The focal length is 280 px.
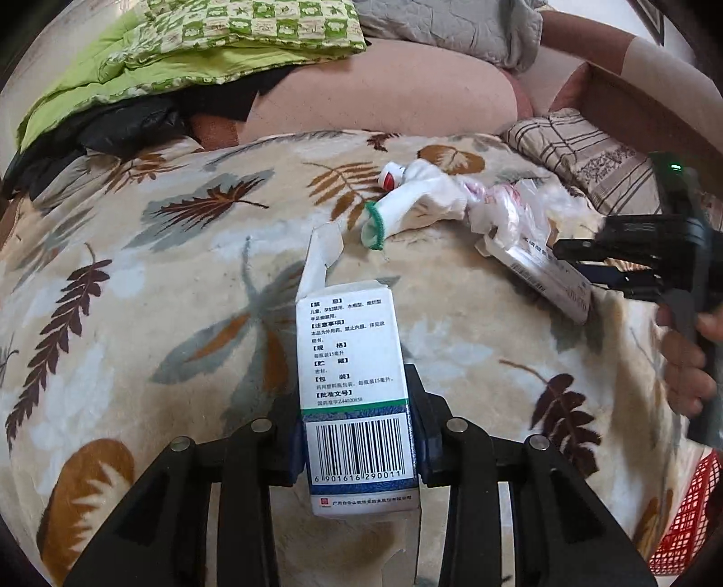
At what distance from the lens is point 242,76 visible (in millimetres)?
304

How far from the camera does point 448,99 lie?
42.3 cm

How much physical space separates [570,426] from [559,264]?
0.418ft

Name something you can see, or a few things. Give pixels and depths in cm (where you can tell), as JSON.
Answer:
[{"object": "crumpled plastic bag", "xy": [506, 208]}, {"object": "striped pillow", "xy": [583, 154]}, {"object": "white sock", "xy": [407, 203], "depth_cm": 17.2}, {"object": "green quilt", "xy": [181, 54]}, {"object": "leaf-patterned blanket", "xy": [136, 271], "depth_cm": 16.9}, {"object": "white medicine box", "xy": [350, 343], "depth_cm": 8.7}]

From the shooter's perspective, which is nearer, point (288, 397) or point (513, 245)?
point (288, 397)

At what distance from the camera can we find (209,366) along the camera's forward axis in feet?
0.442

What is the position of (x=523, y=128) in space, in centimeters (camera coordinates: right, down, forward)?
(35.3, -37.2, 43.5)

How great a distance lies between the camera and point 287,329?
0.156 metres

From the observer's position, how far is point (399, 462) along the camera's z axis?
0.071m

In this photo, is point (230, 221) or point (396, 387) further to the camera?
point (230, 221)

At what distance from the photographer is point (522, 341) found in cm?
16.8

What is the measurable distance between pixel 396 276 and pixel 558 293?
130mm

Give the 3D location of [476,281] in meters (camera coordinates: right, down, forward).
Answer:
(0.090, -0.015, 0.200)

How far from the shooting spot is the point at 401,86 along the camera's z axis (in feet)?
1.289

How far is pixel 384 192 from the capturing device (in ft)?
0.865

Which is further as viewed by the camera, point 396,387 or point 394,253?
point 394,253

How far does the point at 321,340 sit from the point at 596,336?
0.234 metres

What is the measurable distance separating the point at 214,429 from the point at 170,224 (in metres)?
0.197
